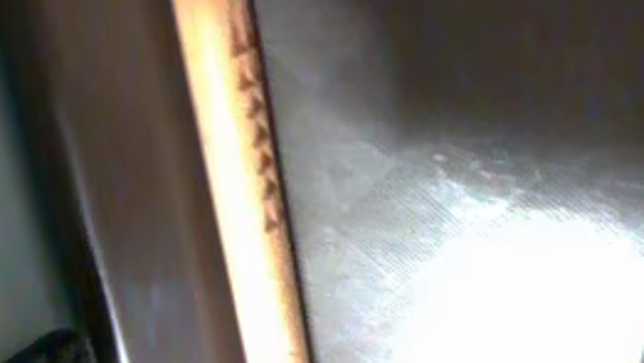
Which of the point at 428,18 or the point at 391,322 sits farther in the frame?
the point at 391,322

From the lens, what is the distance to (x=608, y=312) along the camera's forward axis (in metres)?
0.09

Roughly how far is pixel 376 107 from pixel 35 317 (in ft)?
0.15

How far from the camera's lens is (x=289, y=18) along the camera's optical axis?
0.282ft

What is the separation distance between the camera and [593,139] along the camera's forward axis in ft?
0.27

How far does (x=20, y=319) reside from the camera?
0.302 ft

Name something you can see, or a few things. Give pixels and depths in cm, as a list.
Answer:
- serving tray [551,18]: 7.8 cm

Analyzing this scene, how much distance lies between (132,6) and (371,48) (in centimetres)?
2.6

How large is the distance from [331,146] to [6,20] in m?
0.04

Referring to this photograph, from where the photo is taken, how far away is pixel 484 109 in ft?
0.28

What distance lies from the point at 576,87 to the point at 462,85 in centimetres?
1.2

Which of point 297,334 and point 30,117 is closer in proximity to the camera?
point 30,117

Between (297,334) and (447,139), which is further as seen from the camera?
(297,334)

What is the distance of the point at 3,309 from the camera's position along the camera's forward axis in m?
0.09

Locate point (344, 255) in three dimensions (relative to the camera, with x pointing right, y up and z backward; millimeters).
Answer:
(3, -9, -101)

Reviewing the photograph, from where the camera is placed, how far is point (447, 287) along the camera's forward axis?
0.324ft

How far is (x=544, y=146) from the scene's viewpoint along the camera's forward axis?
0.09 m

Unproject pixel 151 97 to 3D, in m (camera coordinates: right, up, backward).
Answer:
(-0.019, 0.009, -0.089)
